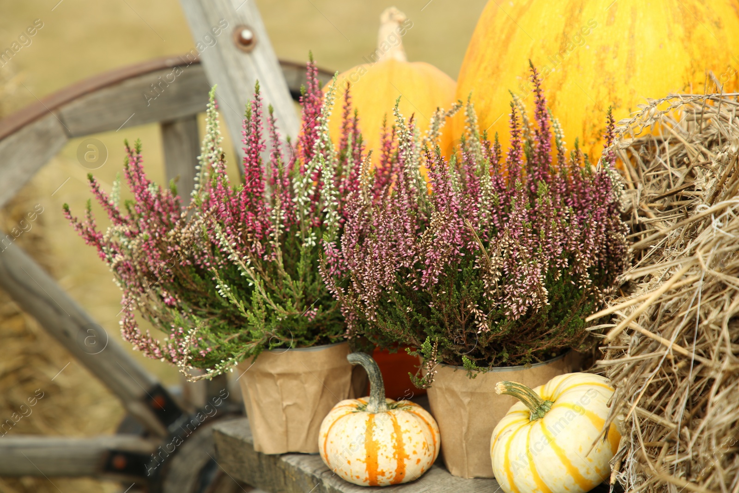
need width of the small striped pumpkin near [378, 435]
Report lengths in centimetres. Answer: 8.9 centimetres
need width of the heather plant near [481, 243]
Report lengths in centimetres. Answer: 22.8 centimetres
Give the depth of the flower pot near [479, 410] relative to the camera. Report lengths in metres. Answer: 0.682 metres
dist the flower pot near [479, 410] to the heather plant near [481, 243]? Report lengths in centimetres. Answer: 14.1 centimetres
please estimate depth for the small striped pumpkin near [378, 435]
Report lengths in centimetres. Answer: 68.4 centimetres
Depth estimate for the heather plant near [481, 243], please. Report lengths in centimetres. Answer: 62.8 centimetres
